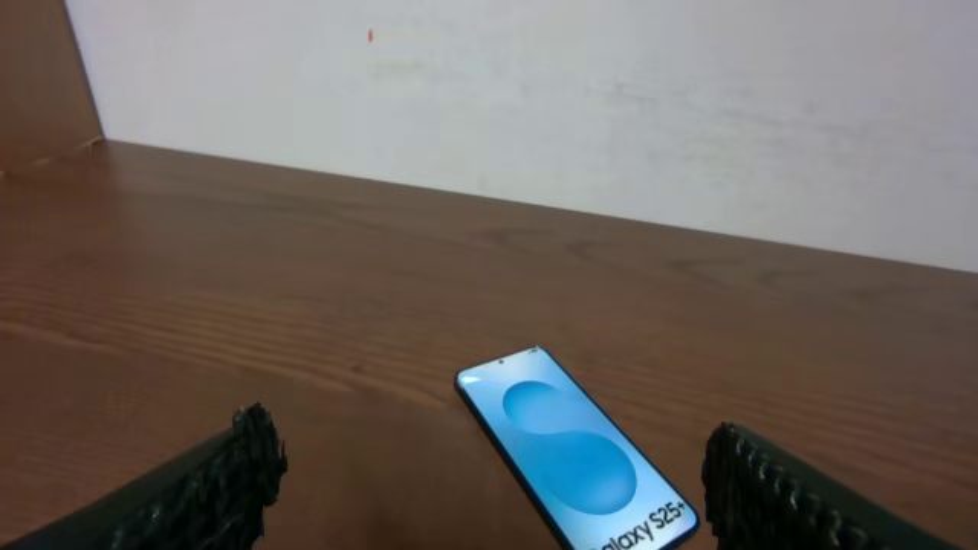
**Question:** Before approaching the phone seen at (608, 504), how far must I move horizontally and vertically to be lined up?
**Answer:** 62 millimetres right, 154 millimetres down.

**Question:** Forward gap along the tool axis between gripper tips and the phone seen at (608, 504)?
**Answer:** 113 millimetres.

